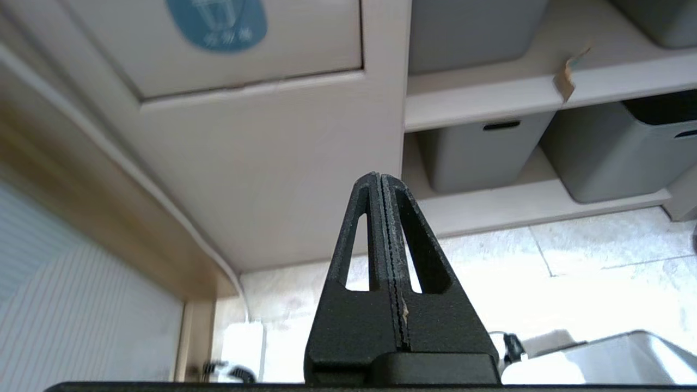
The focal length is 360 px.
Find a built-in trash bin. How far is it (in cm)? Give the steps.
Position in the image: (305, 38)
Endpoints: (101, 49), (361, 49)
Apparent size = 361 - 101 = 260 px
Physical size ≈ 30.0 cm
Distance from the camera = focal length * physical size / apparent size = 360 * 30.0 / 260 = 41.5 cm
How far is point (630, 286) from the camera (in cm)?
84.5
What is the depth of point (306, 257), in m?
0.907
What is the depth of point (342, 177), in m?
0.650
